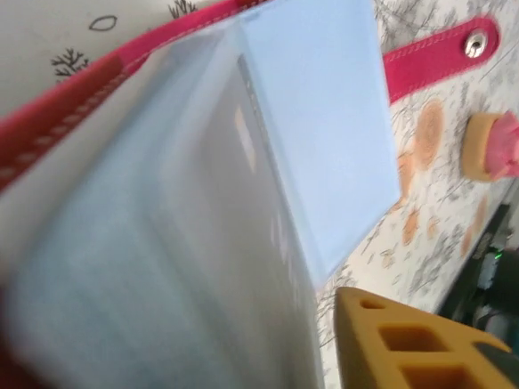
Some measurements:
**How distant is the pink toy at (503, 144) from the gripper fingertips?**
Around 21.9 centimetres

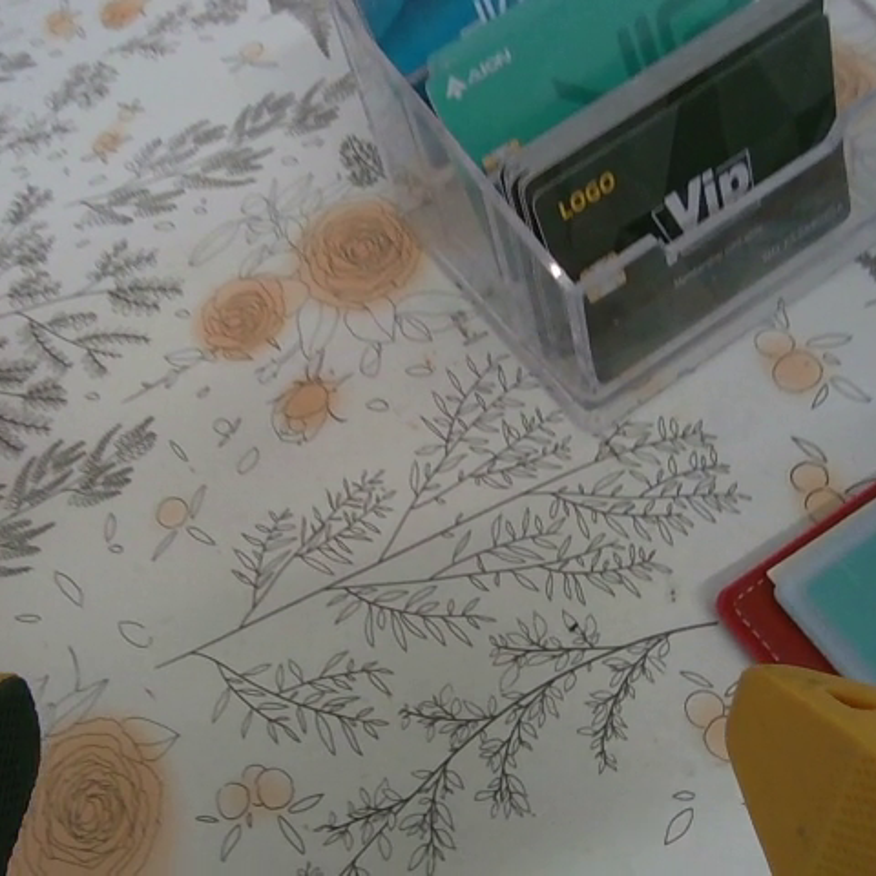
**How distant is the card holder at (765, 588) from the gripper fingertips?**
Around 11.6 centimetres

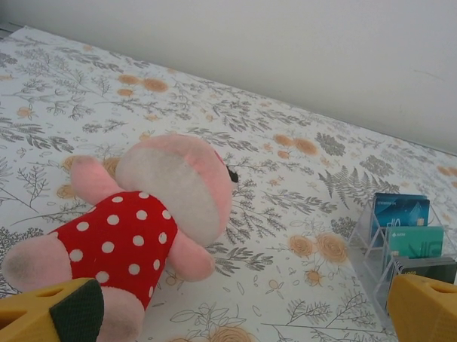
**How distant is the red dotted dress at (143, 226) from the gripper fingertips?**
Around 14.3 centimetres

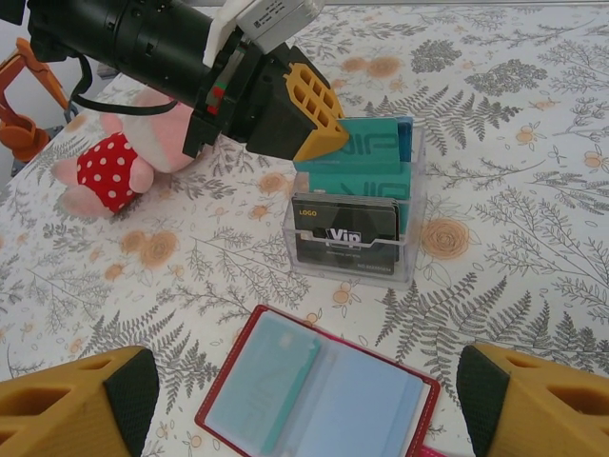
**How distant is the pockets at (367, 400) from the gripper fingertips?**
Around 19.0 centimetres

